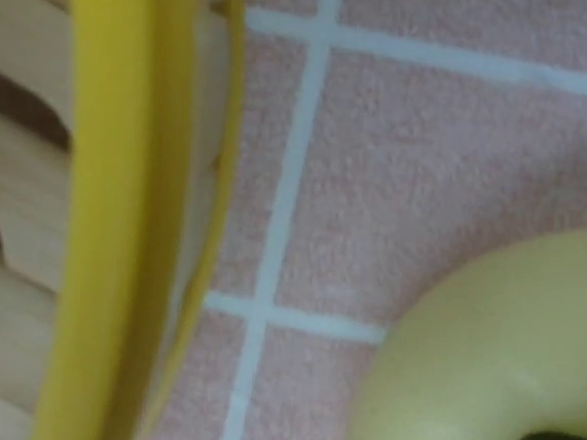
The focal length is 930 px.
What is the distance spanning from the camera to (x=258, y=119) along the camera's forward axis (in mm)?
136

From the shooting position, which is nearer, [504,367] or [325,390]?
[504,367]

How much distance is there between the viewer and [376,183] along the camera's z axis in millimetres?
137

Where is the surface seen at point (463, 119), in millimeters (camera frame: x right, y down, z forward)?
(24, -14, 135)

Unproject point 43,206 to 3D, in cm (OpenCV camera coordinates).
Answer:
(-2.9, -0.2, 10.6)

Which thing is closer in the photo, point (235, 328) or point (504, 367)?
point (504, 367)

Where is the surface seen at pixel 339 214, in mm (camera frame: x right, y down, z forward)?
(7, -1, 138)

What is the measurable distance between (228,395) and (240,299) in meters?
0.02

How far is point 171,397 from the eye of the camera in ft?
0.48

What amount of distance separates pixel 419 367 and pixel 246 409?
36 millimetres

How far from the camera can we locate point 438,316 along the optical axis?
12.2 cm

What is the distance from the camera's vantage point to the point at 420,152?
13.6 centimetres

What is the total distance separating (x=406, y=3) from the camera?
132mm

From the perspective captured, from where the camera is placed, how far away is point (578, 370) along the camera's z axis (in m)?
0.11

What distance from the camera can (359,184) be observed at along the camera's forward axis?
0.14 meters

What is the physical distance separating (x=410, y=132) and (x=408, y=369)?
3.5 centimetres

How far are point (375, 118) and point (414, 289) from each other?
26 millimetres

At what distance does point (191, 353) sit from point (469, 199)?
0.157 feet

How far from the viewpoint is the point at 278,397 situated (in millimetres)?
144

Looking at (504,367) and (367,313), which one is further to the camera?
(367,313)

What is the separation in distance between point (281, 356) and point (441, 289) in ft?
0.10
